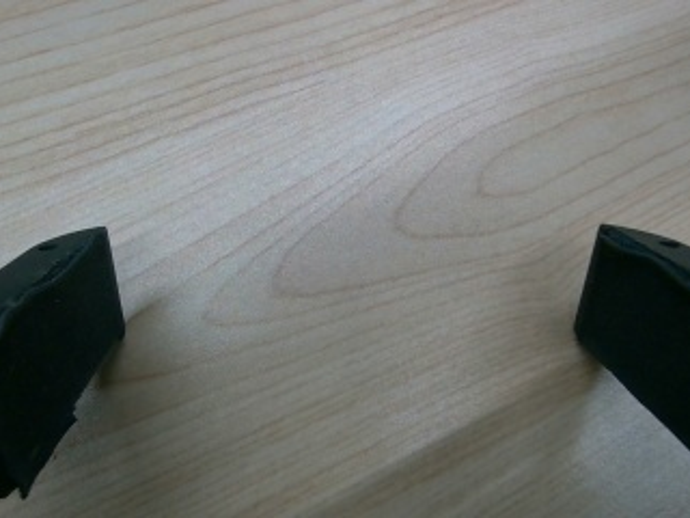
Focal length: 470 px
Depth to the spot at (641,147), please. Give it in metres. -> Roughly 0.119 metres
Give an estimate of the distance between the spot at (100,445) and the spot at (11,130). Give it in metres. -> Roughly 0.080 metres
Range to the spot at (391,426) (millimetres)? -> Roughly 90 millimetres
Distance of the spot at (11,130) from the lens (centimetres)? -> Roughly 11.0 centimetres
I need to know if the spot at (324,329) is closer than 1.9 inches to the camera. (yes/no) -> No
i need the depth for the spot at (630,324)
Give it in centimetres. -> Roughly 7.7 centimetres
